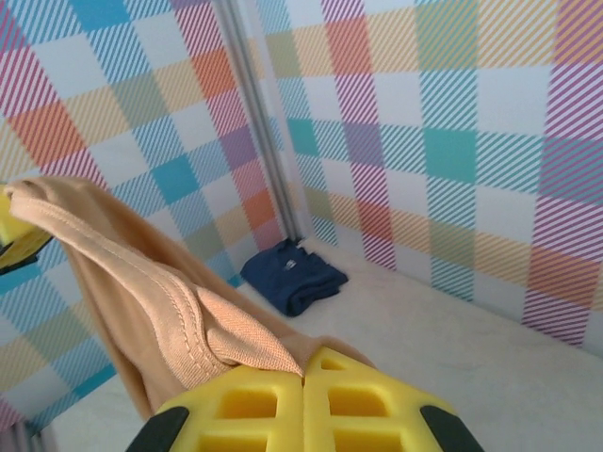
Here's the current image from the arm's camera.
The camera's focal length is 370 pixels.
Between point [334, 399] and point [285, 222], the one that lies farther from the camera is point [285, 222].
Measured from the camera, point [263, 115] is 88 cm away.
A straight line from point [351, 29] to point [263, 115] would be 34 cm long.
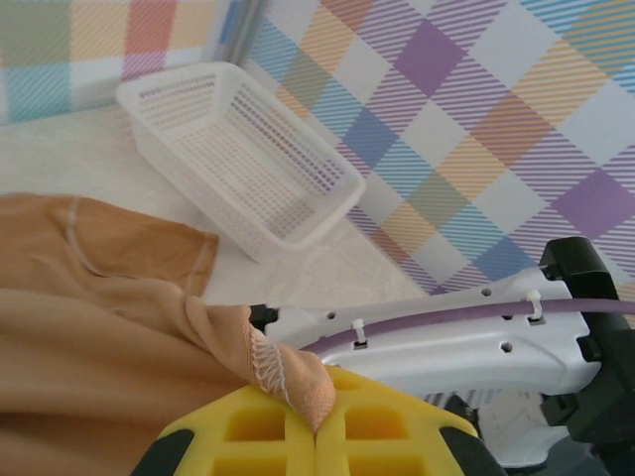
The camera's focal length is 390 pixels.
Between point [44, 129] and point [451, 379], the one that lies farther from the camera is point [44, 129].
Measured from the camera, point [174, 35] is 67 cm away.
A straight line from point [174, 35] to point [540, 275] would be 69 cm long.
